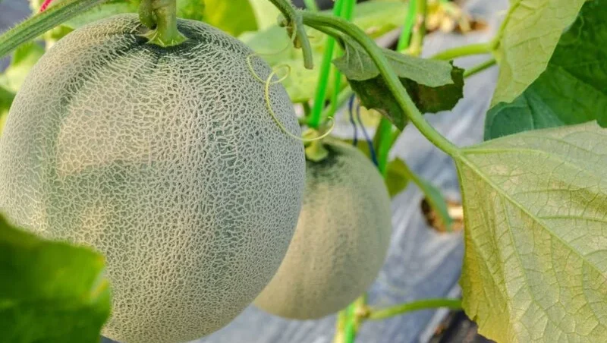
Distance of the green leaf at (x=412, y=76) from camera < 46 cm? no
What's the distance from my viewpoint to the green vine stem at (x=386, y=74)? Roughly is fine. around 57 cm
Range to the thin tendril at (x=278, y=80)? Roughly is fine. around 52 cm
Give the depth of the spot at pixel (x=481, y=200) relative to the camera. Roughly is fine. around 58 cm
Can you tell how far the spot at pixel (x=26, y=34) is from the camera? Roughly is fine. around 46 cm
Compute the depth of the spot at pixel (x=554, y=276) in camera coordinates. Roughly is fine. around 56 cm
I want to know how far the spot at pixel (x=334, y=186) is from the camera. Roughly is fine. around 69 cm
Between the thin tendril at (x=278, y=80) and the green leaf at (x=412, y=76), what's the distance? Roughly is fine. around 12 cm
